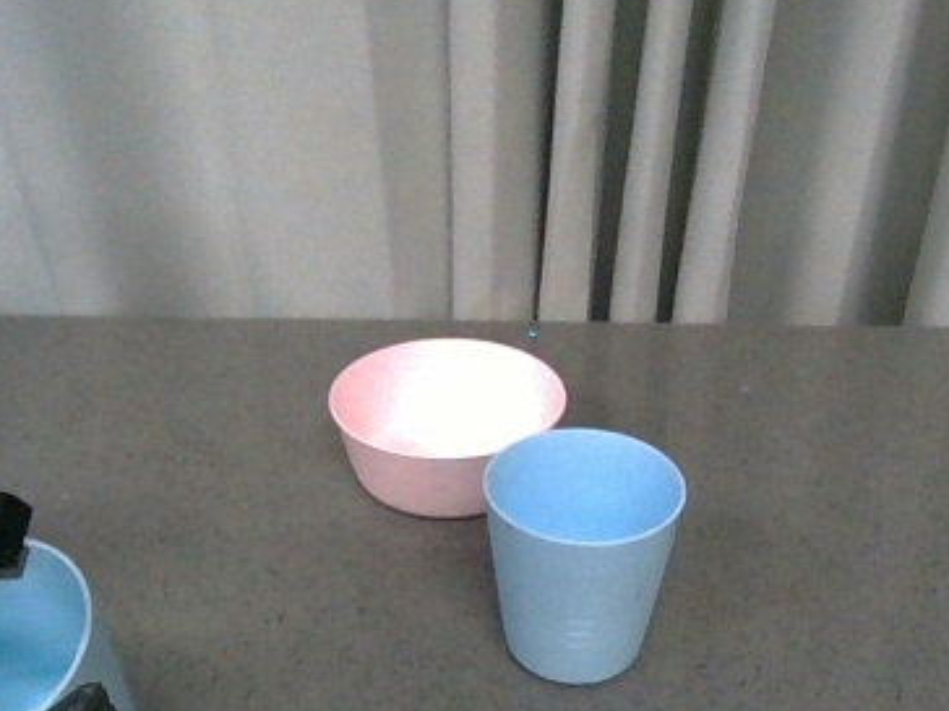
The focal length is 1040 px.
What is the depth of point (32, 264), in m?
0.706
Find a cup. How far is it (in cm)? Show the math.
Location: (580, 501)
Opposite edges: (585, 431), (585, 683)
Size in the image = 683 - 431 = 252 px
True size ≈ 10.3 cm
Distance from the camera = focal length * true size / size in the image = 1040 * 10.3 / 252 = 42.5 cm
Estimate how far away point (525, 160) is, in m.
0.639
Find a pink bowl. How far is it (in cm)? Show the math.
Location: (423, 410)
Opposite edges: (340, 428), (548, 428)
Size in the image = 548 - 340 = 208 px
True size ≈ 10.7 cm
Distance from the camera = focal length * true size / size in the image = 1040 * 10.7 / 208 = 53.5 cm
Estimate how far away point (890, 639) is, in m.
0.439
